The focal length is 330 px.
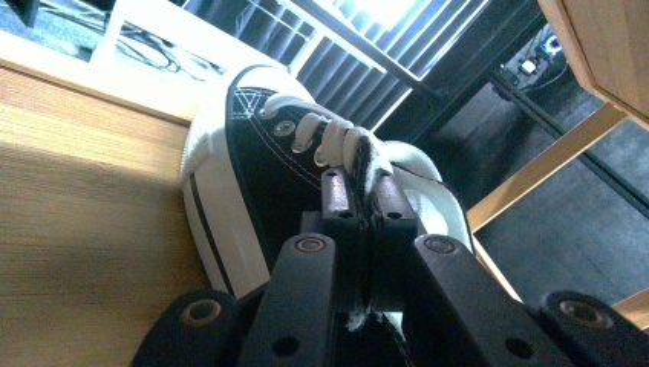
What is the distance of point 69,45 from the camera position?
1.296 metres

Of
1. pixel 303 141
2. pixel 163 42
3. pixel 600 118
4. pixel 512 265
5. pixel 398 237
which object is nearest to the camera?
pixel 398 237

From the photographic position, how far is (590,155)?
3.377 ft

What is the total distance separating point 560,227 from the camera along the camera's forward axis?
3.588ft

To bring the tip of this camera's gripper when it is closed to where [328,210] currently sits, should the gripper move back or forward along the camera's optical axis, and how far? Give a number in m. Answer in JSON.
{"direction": "back", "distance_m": 0.027}

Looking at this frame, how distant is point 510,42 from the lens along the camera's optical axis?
1.243 metres

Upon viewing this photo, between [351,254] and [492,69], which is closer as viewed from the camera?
[351,254]

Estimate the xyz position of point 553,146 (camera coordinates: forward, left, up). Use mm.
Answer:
(320, -224, 36)

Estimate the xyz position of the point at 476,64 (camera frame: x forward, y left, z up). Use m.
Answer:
(1.321, -0.617, 0.474)

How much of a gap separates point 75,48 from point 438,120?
1.508 m

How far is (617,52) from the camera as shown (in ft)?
0.721

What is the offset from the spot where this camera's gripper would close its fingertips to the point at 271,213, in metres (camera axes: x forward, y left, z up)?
(0.009, 0.029, -0.004)

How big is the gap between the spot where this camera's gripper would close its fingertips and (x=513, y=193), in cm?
29.0

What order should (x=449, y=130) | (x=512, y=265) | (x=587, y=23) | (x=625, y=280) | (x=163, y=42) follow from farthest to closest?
(x=163, y=42)
(x=449, y=130)
(x=512, y=265)
(x=625, y=280)
(x=587, y=23)

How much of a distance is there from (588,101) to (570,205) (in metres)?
0.380

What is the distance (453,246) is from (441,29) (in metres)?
1.787

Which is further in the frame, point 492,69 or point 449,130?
point 449,130

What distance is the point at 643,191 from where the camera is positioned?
37.53 inches

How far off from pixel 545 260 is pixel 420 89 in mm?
801

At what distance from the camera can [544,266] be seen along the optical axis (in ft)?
3.624

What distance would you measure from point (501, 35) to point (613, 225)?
0.774 meters

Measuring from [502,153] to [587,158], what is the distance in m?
0.295

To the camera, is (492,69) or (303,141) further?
(492,69)

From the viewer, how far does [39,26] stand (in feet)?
4.112

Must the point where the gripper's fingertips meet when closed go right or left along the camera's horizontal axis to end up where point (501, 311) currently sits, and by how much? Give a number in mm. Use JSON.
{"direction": "right", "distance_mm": 19}

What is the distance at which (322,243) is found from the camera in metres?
0.074

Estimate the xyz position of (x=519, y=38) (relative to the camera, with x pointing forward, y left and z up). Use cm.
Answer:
(123.6, -74.0, 54.2)
